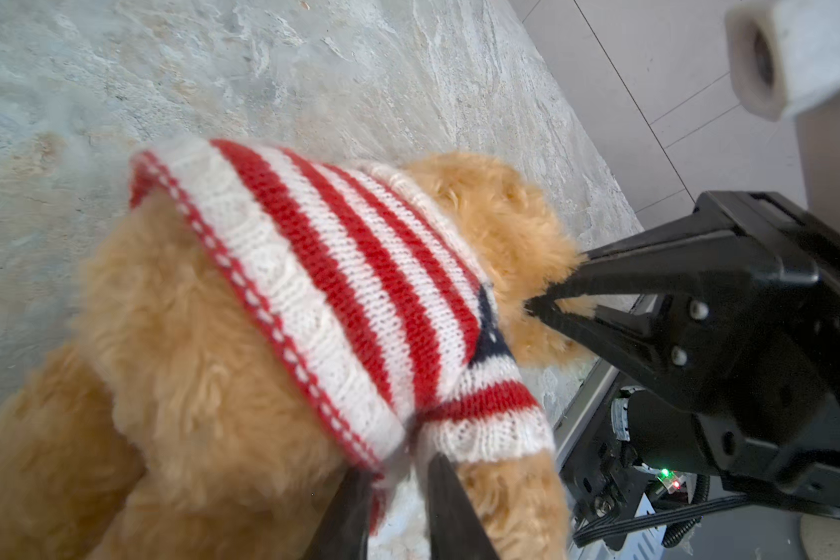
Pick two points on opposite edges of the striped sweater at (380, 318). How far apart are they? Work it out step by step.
Actual size ≈ 10.5 cm
Edge pixels: (230, 141), (501, 460)
Size in pixels = √((501 - 230)² + (460 - 141)²) = 419 px
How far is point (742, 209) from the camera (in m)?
0.133
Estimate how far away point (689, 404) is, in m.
0.135
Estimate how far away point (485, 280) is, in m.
0.118
